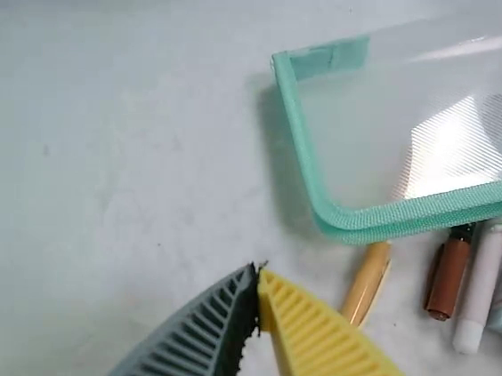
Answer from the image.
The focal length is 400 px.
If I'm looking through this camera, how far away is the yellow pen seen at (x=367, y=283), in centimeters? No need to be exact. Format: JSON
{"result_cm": 21}
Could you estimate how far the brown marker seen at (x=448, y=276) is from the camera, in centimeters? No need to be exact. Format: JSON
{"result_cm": 20}
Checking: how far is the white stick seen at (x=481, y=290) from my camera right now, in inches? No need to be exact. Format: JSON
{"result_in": 8}
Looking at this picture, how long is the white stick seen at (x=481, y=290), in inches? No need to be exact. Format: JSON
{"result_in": 3}
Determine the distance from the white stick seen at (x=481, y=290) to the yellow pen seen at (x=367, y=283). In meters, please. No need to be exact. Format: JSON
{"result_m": 0.05}
